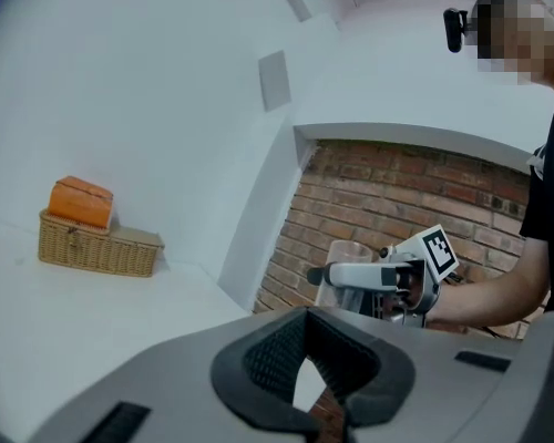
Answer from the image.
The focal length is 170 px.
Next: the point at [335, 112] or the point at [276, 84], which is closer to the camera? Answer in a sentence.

The closer one is the point at [335, 112].

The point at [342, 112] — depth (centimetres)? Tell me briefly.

46.6 centimeters or so.

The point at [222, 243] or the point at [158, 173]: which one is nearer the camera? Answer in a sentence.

I'd say the point at [158, 173].

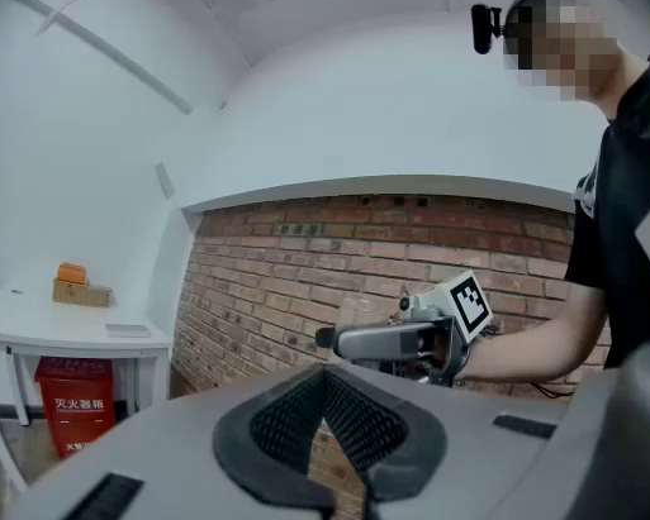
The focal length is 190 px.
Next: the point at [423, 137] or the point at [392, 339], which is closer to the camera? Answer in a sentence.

The closer one is the point at [392, 339].

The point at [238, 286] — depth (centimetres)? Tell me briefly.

78.0 centimeters or so.

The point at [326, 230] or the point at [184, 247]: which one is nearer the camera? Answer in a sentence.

I'd say the point at [326, 230].

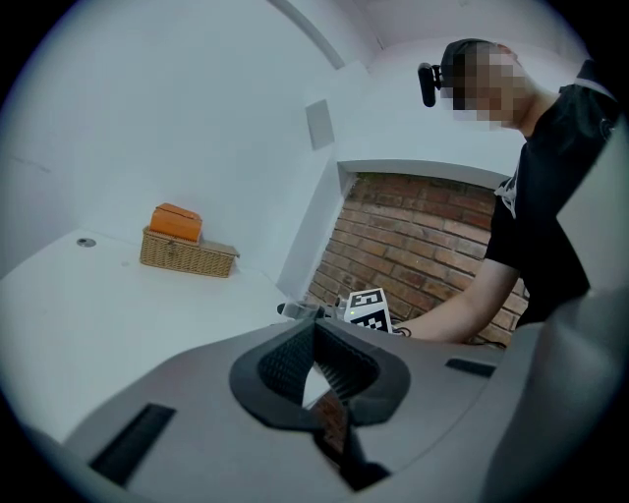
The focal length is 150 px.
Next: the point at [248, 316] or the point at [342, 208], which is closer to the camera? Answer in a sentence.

The closer one is the point at [248, 316].

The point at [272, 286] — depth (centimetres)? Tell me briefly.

59.9 centimeters or so.

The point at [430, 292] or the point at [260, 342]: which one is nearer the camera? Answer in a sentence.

I'd say the point at [260, 342].

